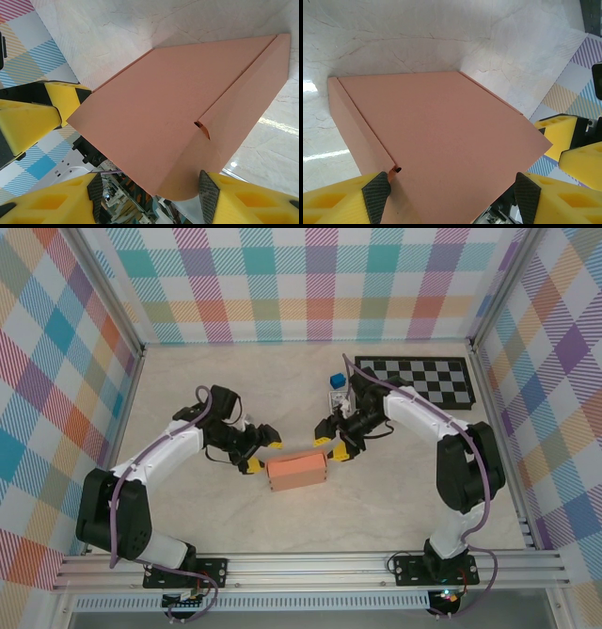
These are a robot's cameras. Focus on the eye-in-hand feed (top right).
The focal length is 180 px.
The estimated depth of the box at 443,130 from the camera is 13cm.
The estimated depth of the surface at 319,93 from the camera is 14cm.
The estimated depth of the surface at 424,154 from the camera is 11cm.
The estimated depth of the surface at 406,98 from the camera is 15cm.
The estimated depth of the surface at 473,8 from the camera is 20cm.
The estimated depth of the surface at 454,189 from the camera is 10cm.
